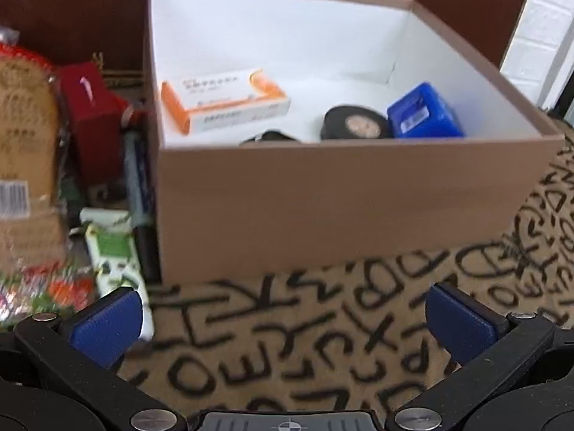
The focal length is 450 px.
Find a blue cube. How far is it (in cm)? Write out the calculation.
Pixel: (424, 119)
Opposite edges: (392, 131), (449, 106)
Span in pixels = sqrt((449 - 392)^2 + (131 - 106)^2) = 62 px
Actual span ≈ 5.8 cm
Depth = focal length * actual span / span in pixels = 450 * 5.8 / 62 = 42.1 cm
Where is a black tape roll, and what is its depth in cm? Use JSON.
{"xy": [355, 123], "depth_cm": 43.5}
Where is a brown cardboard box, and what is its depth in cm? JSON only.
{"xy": [328, 194], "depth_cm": 26.2}
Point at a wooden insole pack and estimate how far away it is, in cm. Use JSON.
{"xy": [12, 135], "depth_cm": 26.9}
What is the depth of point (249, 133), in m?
0.422
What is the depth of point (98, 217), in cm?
29.2
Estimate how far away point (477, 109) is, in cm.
39.8
